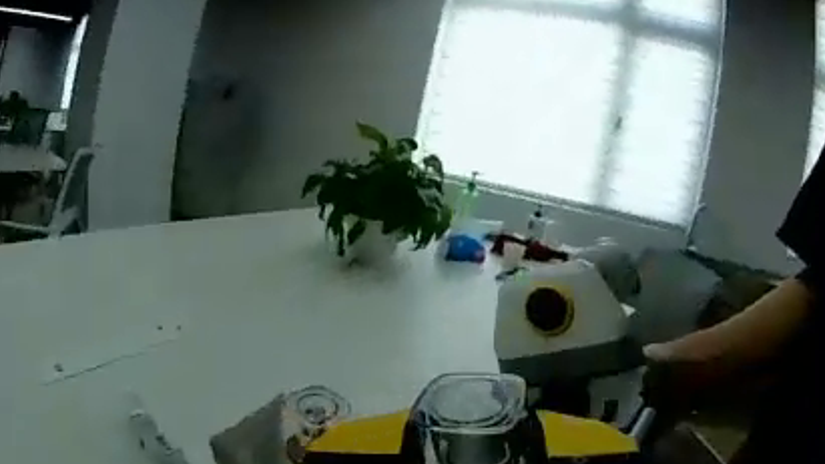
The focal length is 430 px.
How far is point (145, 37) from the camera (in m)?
1.986
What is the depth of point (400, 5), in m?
2.616
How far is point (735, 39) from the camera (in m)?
2.003
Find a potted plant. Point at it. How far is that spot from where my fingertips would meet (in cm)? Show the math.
Where the fingertips would meet: at (465, 385), depth ≈ 12.4 cm
Potted plant: at (378, 201), depth ≈ 102.9 cm
Ahead = object depth - fingertip depth = 102.9 - 12.4 = 90.5 cm
Right of the fingertips ≈ -23.2 cm
Down from the fingertips ≈ -9.8 cm
Total distance = sqrt(ahead^2 + right^2 + down^2) = sqrt(90.5^2 + (-23.2)^2 + (-9.8)^2) = 93.9 cm
